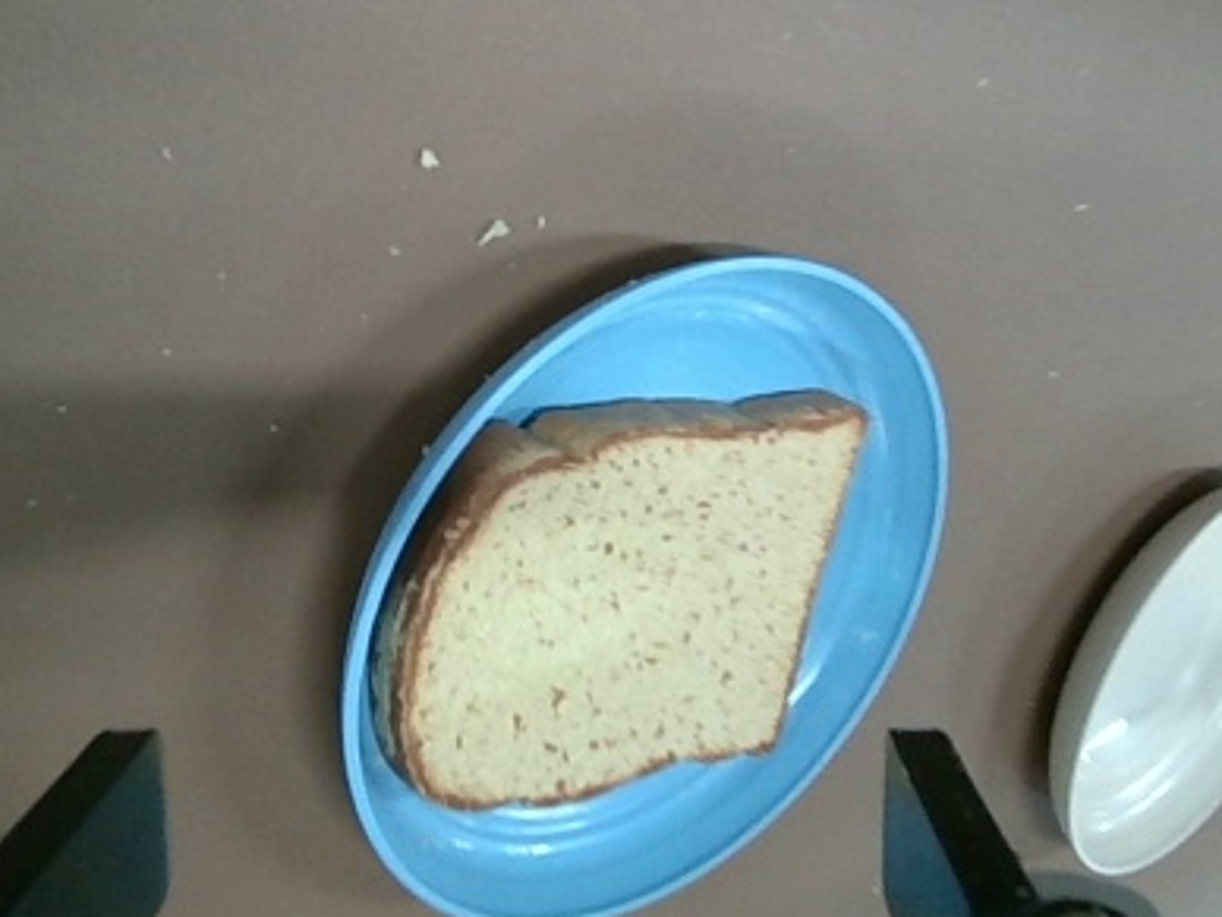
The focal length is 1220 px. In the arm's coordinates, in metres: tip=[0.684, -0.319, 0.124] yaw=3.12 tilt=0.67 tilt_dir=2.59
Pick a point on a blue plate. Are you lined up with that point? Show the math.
Blue plate: at (725, 329)
Where the gripper would land if lowered vertically: (212, 388)
Gap right in the image ≈ 0.140 m
Gap up in the image ≈ -0.022 m (measured parallel to the ground, though from here the point appears above the landing spot)
Image right, in the arm's axes = (cos(yaw), sin(yaw)) = (cos(3.12), sin(3.12)) = (-1.000, 0.022)
Image up, in the arm's axes = (-sin(yaw), cos(yaw)) = (-0.022, -1.000)
Move = gap right × image right + gap up × image up = 0.140 × (-1.000, 0.022) + (-0.022) × (-0.022, -1.000) = (-0.140, 0.025) m
New position = tip + move = (0.684, -0.319) + (-0.140, 0.025) = (0.544, -0.294) m
Distance to move = √((-0.140)² + 0.025²) = 0.142 m
Lined up (within 0.02 m)? 0.142 ≥ 0.02, so no
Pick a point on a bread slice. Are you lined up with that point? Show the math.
Bread slice: at (590, 628)
Where the gripper would land if lowered vertically: (212, 388)
Gap right in the image ≈ 0.082 m
Gap up in the image ≈ -0.087 m
Image right, in the arm's axes = (cos(yaw), sin(yaw)) = (cos(3.12), sin(3.12)) = (-1.000, 0.022)
Image up, in the arm's axes = (-sin(yaw), cos(yaw)) = (-0.022, -1.000)
Move = gap right × image right + gap up × image up = 0.082 × (-1.000, 0.022) + (-0.087) × (-0.022, -1.000) = (-0.080, 0.089) m
New position = tip + move = (0.684, -0.319) + (-0.080, 0.089) = (0.604, -0.230) m
Distance to move = √((-0.080)² + 0.089²) = 0.120 m
Lined up (within 0.02 m)? 0.120 ≥ 0.02, so no
